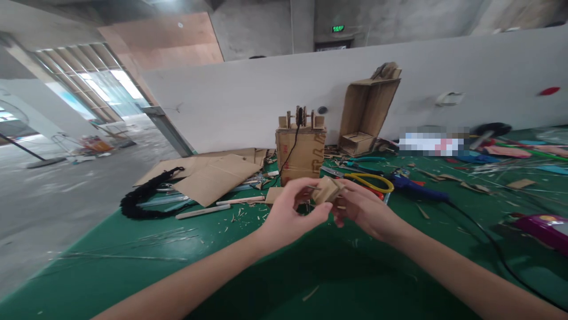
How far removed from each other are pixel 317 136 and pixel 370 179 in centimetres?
25.3

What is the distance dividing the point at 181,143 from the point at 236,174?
1.156 ft

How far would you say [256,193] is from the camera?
1.277ft

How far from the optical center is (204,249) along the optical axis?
0.874 ft

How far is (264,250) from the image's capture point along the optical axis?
181 mm

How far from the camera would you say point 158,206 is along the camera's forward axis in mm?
370

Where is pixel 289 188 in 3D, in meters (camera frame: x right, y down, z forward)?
(0.010, 0.051, 0.197)

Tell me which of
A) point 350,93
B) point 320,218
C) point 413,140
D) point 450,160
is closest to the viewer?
point 320,218

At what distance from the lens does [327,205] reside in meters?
0.188

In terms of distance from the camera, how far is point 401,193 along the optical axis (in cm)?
33.0

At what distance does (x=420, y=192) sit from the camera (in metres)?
0.322

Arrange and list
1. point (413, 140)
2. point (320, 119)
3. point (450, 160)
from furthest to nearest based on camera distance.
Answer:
point (413, 140), point (450, 160), point (320, 119)

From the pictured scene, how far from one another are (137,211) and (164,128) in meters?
0.385

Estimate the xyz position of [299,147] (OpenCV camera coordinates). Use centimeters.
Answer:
(3.6, -3.6, 29.4)

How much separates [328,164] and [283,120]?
0.978ft

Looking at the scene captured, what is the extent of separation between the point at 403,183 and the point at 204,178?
1.827 feet

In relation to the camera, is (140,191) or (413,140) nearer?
(140,191)

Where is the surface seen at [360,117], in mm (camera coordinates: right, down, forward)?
(252, -184, 451)

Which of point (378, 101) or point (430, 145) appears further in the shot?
point (430, 145)

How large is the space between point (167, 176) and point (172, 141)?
0.203 metres

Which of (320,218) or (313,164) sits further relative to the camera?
(313,164)

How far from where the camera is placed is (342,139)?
1.772ft

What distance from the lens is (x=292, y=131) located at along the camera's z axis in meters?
0.278
